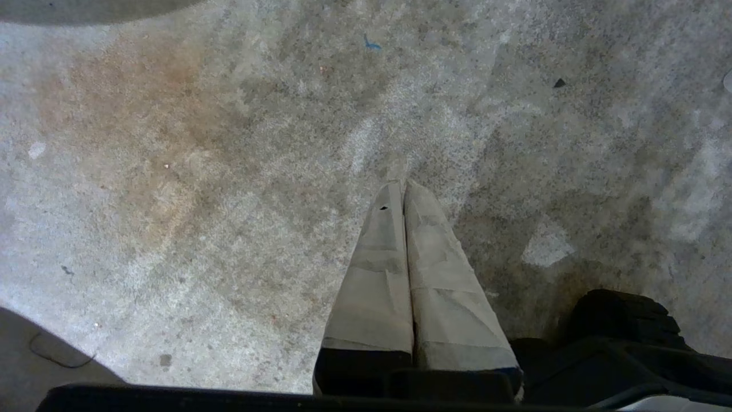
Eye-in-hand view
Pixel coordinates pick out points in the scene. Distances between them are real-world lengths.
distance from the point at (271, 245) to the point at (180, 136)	18.6 cm
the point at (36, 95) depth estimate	47.7 cm
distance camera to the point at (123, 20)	45.4 cm
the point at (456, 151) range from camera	48.3 cm
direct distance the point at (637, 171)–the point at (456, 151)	24.1 cm
